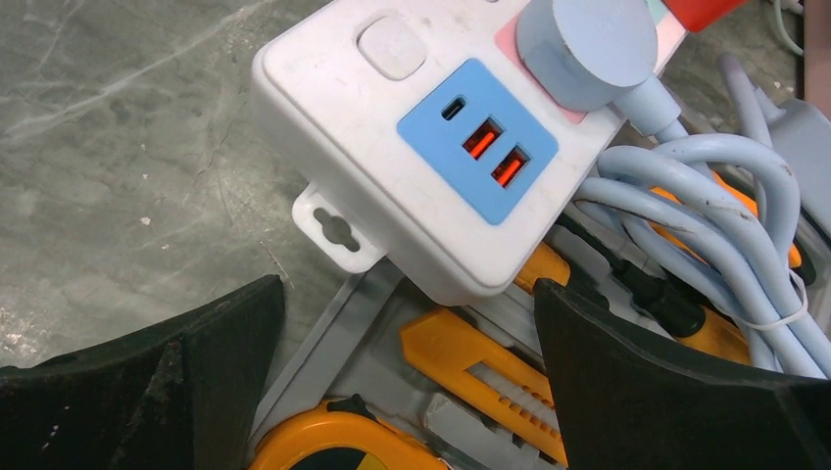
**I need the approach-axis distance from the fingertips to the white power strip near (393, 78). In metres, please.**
0.011

